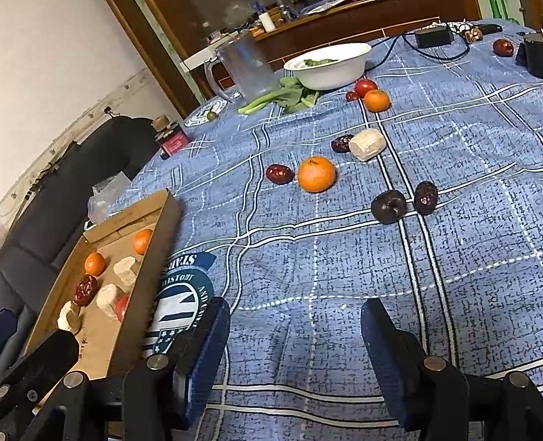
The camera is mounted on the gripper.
the depth at the tomato near x=365, y=86? Tell me briefly. -> It's about 37.6 cm away.
the depth at the pale chunk near x=366, y=144? Tell me briefly. -> It's about 27.5 cm away.
the depth at the cardboard tray near x=161, y=240? Tell me briefly. -> It's about 33.0 cm away.
the depth at the spot at x=214, y=365? Tell me briefly. -> It's about 9.3 cm away.
the depth at the spot at x=63, y=54? Tell me briefly. -> It's about 116.1 cm away.
the depth at the spot at x=280, y=46? Tell me briefly. -> It's about 100.0 cm away.
Farther one, the spot at x=142, y=161 or the spot at x=522, y=289? Tell me briefly. -> I think the spot at x=142, y=161.
Tell me how far into the scene the spot at x=240, y=211 sits, measured from the camera. Tell me briefly. -> 32.6 cm.
